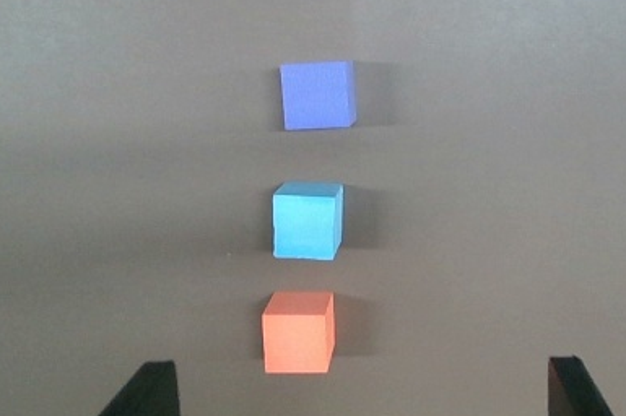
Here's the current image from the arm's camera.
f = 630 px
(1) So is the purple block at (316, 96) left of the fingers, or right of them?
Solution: left
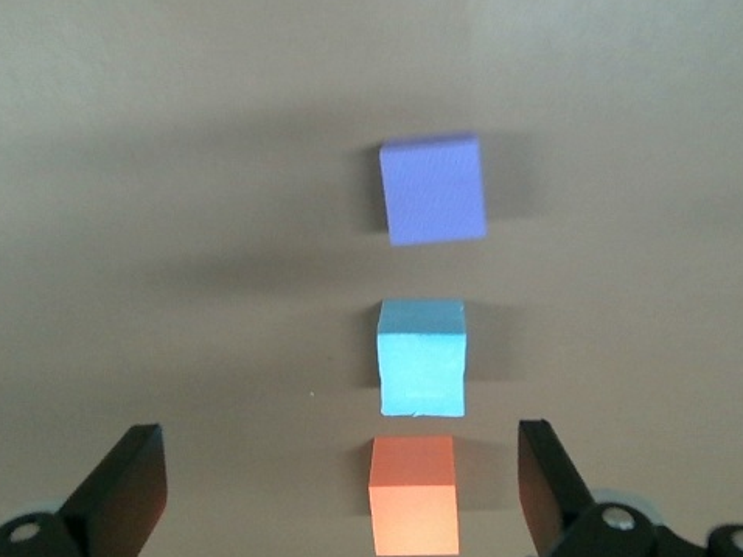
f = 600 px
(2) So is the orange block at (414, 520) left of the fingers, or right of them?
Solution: right
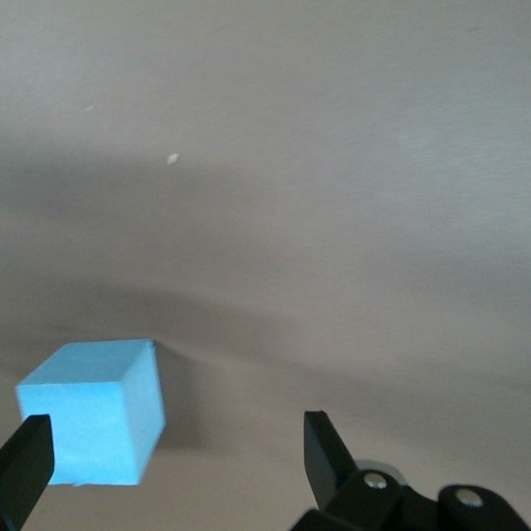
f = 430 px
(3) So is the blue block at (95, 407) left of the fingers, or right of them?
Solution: left
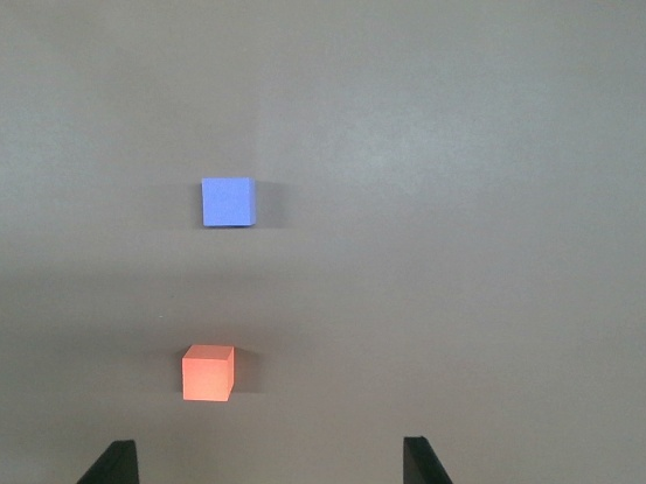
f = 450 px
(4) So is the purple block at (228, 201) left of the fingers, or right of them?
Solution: left
